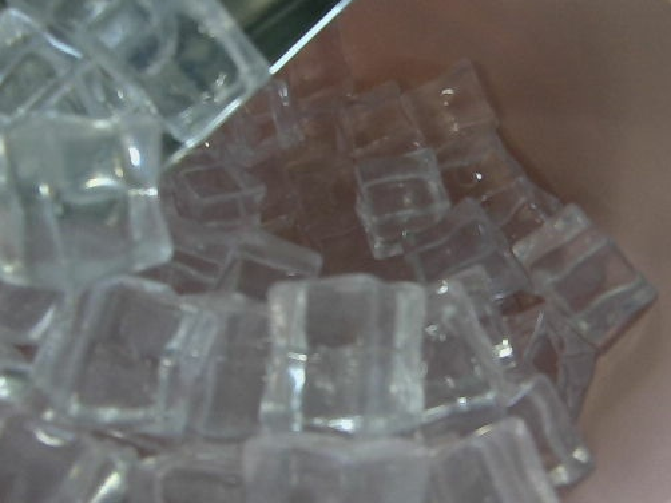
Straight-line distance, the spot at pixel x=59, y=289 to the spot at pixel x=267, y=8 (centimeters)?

6.6

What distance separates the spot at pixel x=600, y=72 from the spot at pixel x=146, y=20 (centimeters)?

12.6

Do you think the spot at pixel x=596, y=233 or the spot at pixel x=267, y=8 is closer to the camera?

spot at pixel x=267, y=8

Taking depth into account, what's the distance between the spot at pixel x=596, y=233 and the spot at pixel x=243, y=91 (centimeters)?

10.2

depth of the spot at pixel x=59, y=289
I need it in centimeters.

10.1

